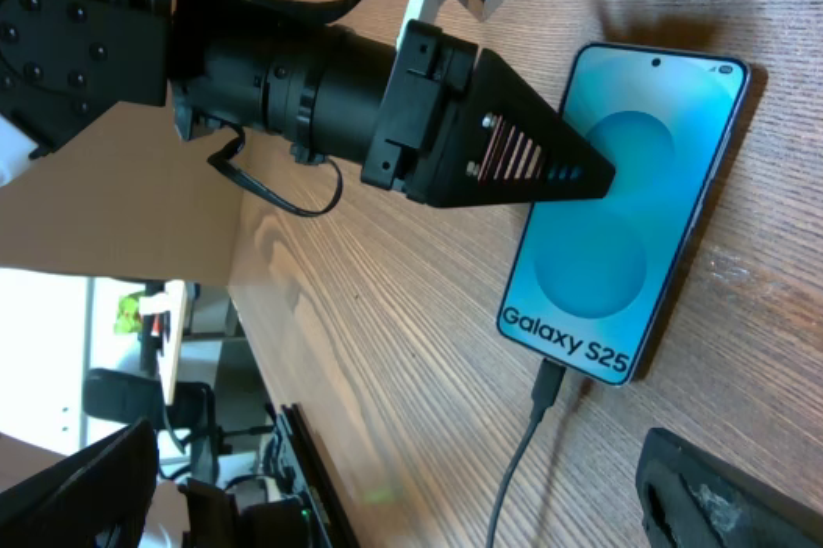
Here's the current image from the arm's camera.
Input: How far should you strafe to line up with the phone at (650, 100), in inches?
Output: Right 4.1 in.
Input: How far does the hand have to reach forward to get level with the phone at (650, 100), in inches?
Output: 5.8 in.
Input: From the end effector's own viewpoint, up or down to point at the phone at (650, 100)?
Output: Up.
